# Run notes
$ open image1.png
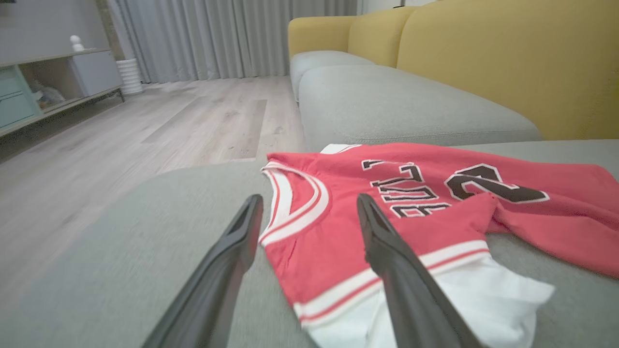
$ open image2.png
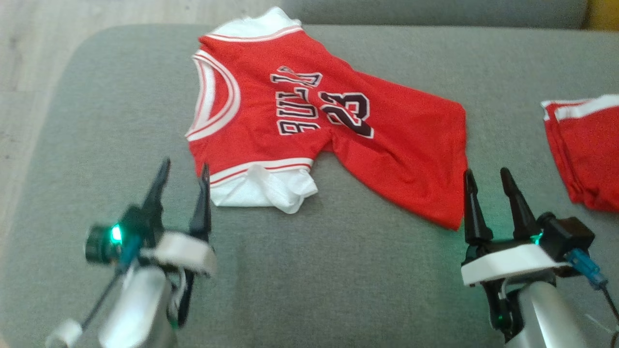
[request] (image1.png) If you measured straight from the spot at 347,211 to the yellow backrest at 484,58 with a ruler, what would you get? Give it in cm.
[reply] Approximately 91.5 cm.
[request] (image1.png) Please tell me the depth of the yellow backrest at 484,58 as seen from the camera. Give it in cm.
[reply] Approximately 78.7 cm.
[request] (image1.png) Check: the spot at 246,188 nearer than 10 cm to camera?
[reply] nope
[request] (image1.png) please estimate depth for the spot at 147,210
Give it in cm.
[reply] 27.7 cm.
